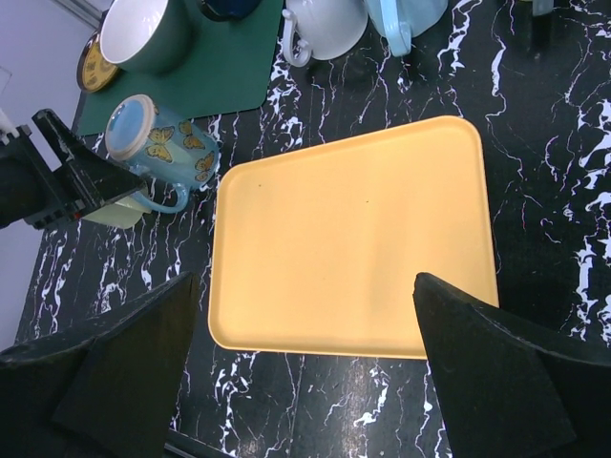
Operator: In the camera image, is it false that the light blue cup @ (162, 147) isn't on the handle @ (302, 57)'s right? Answer in JSON.
Robot: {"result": "no"}
Operator: If the robot finishes with the handle and moves on to the light blue cup, is its sideways motion in the image to the left or right? Answer in JSON.
Robot: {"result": "left"}
